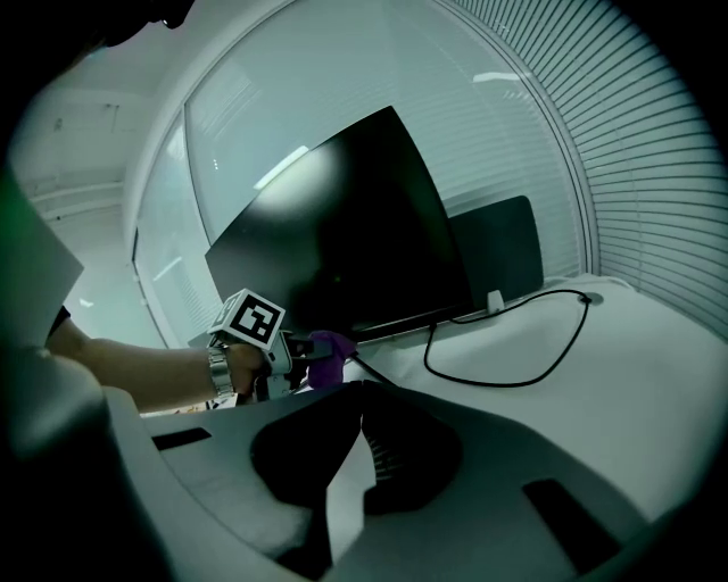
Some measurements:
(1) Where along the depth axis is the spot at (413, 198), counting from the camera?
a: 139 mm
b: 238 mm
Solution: b
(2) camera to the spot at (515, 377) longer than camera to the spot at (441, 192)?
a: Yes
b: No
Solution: b
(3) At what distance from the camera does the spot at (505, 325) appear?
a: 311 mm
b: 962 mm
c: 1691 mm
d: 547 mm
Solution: a
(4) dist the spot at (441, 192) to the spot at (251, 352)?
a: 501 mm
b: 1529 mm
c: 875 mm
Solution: a
